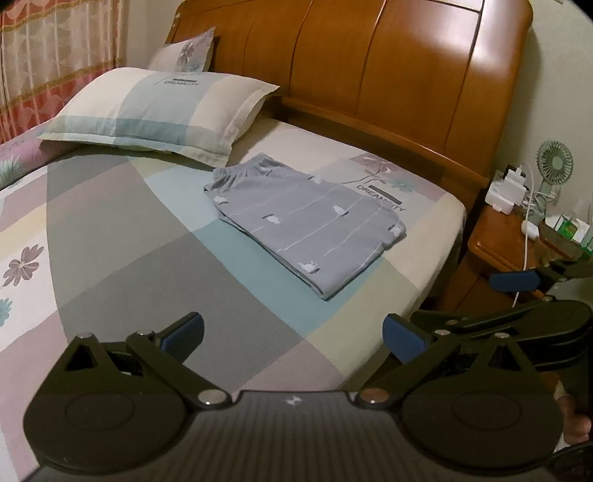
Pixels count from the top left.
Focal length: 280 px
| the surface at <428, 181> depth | 593 millimetres |
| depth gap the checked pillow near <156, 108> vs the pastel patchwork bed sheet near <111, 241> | 159 millimetres |
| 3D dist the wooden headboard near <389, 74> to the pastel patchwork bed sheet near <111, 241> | 707 millimetres |
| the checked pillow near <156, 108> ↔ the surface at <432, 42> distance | 680 millimetres |
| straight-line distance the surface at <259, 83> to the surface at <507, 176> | 712 millimetres |
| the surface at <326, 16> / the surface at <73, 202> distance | 832 millimetres |
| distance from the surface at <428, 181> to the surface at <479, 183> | 130 millimetres |
